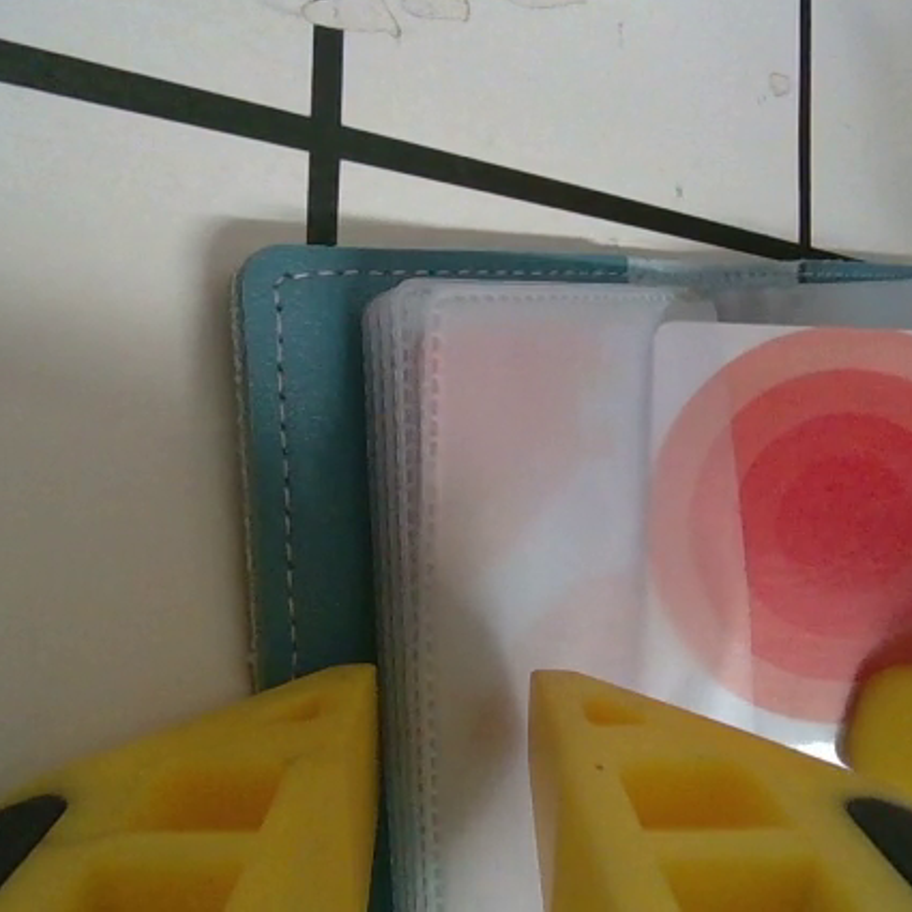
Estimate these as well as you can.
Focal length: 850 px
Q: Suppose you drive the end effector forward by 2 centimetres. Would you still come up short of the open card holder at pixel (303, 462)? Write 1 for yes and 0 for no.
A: 0
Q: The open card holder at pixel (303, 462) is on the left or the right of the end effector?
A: Left for the open card holder at pixel (303, 462).
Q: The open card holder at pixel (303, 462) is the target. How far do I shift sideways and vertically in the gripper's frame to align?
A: It's 1.6 centimetres to the left and 2.7 centimetres up in the gripper's frame.
